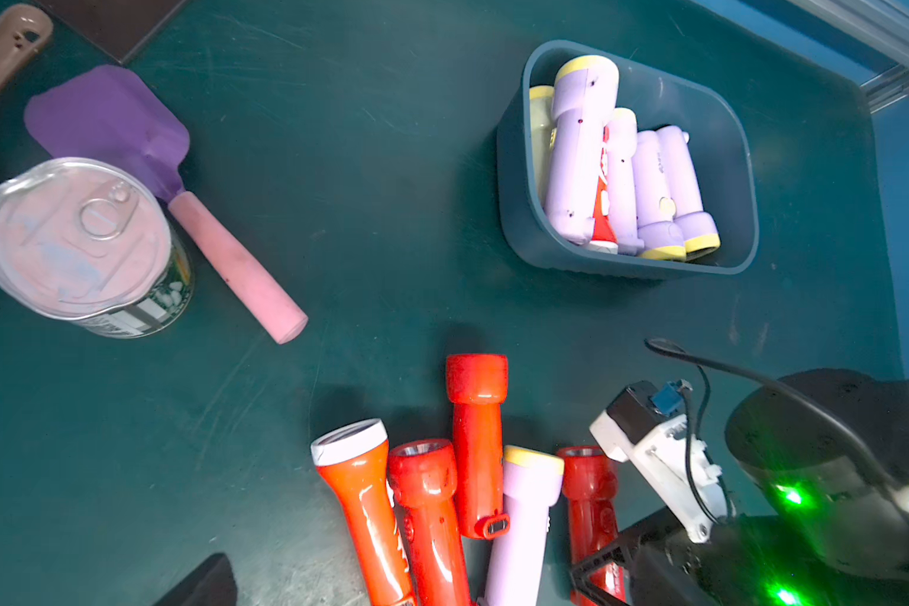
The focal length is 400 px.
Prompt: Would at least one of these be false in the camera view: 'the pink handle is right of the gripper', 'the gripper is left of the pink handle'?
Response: Yes.

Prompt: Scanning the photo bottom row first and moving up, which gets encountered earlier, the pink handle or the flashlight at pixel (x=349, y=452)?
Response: The flashlight.

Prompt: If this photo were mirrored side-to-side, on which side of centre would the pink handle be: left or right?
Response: Right.

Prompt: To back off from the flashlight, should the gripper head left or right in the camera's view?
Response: Right.

